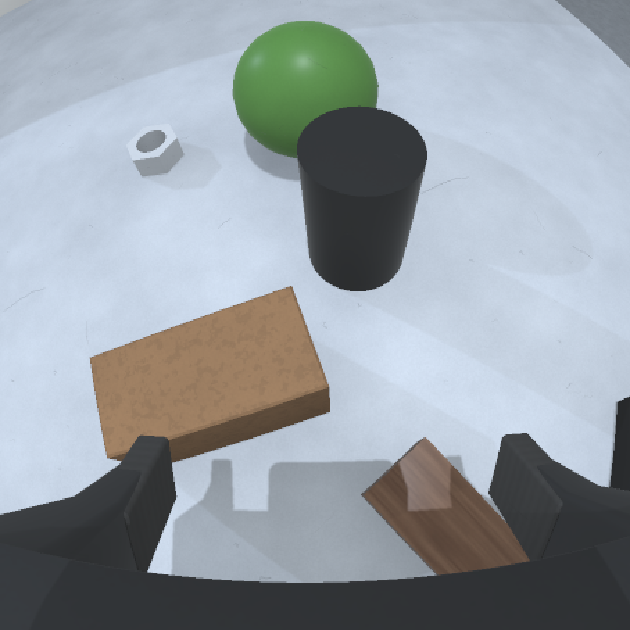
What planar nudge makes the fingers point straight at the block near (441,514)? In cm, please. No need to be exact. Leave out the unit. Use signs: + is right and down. 4, 4
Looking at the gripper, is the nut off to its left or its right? left
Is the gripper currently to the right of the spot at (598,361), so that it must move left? no
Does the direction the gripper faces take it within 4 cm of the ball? no
